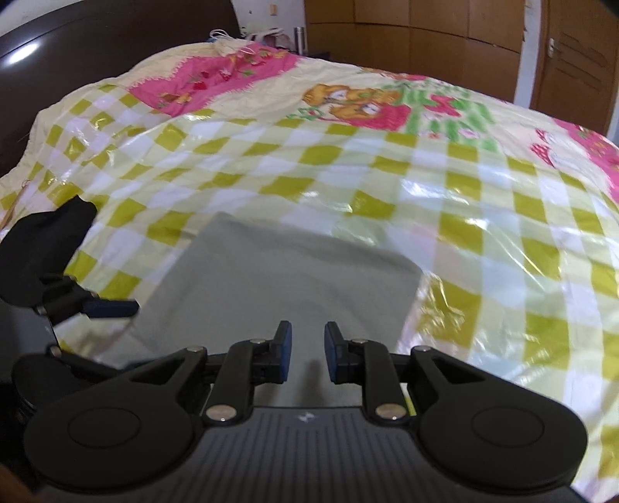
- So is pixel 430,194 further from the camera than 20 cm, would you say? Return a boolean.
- True
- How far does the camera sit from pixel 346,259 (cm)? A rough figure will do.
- 26 cm
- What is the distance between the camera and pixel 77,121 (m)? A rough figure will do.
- 0.52 m
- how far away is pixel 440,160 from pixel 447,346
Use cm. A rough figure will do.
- 32 cm
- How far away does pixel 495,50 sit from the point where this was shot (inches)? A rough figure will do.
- 50 in
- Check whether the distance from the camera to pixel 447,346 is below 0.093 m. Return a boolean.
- False
